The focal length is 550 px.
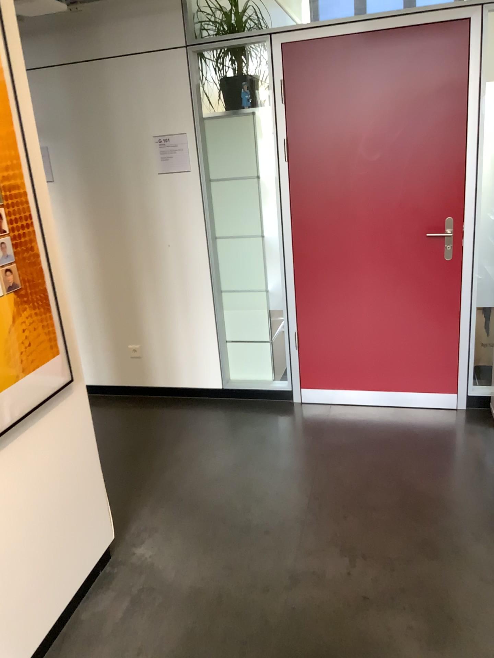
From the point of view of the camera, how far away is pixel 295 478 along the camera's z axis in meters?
2.75

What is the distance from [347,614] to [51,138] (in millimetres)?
3048

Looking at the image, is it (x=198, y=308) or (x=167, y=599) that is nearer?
(x=167, y=599)

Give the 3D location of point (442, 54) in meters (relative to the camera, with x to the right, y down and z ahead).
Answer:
(0.99, -1.34, 2.76)

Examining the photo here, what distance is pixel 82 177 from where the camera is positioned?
345 centimetres

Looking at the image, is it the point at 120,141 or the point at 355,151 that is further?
the point at 120,141

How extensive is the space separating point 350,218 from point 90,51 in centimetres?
179

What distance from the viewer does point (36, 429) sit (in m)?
1.80

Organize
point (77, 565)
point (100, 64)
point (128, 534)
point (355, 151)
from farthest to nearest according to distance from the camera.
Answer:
point (100, 64) → point (355, 151) → point (128, 534) → point (77, 565)

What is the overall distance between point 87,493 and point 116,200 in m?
1.96

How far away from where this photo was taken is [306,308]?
3.35 metres

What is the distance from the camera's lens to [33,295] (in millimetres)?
1757

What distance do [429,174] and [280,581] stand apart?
2.14 m

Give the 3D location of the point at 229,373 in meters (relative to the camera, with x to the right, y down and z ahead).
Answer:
(-0.11, 0.34, 3.72)

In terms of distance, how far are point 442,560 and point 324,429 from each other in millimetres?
1139

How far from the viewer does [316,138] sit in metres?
3.03

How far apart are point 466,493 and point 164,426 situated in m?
1.75

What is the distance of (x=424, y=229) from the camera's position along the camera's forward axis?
9.98 ft

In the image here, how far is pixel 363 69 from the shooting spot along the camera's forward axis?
2863 millimetres

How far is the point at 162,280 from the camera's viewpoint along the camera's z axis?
3.54 meters

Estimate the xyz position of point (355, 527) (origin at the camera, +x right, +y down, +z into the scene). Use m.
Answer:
(0.47, 0.88, 2.37)

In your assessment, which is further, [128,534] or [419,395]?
[419,395]

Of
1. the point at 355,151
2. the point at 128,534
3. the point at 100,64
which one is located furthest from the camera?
the point at 100,64
